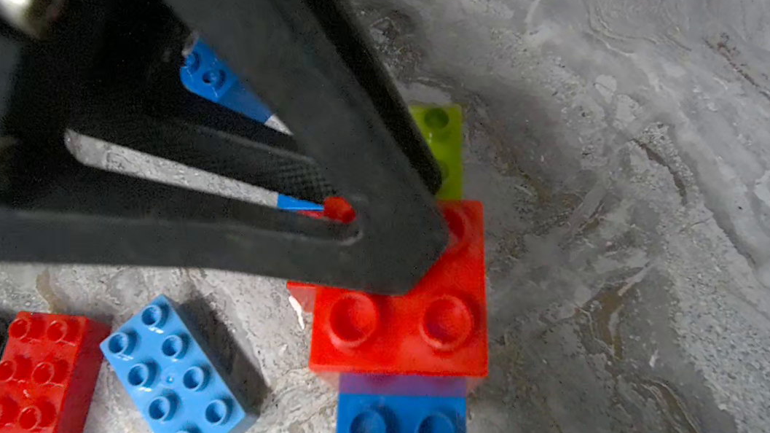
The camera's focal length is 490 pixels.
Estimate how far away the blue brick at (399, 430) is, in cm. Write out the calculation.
True size: about 2.7 cm
Edge pixels: (335, 429), (466, 432)
Size in the image = sqrt((466 - 335)^2 + (432 - 429)^2) = 131 px
Depth = focal length * true size / size in the image = 490 * 2.7 / 131 = 10.1 cm
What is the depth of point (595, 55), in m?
0.27
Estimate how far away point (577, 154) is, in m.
0.25
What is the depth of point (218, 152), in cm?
10.6
